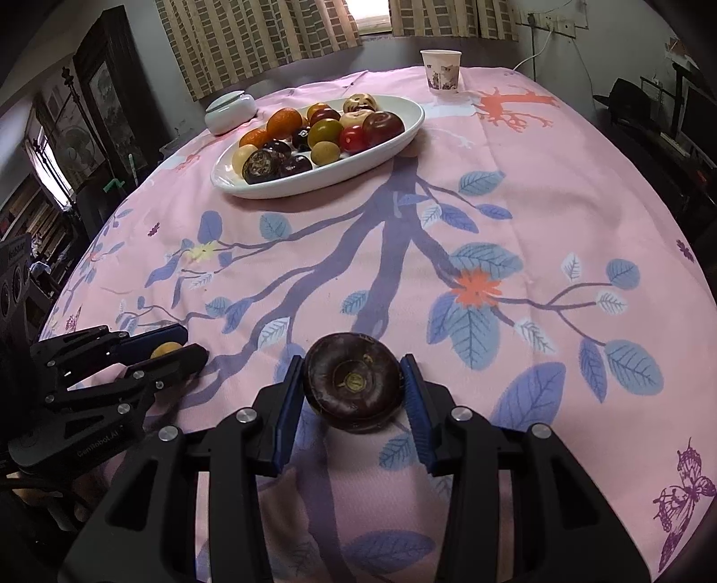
Between point (482,204) and point (208,235), the object deeper in the scene is point (208,235).
The z-distance from the camera to point (136,357) is 137 mm.
Point (278,164) sits deeper in the scene than point (569,226), by 102 mm.
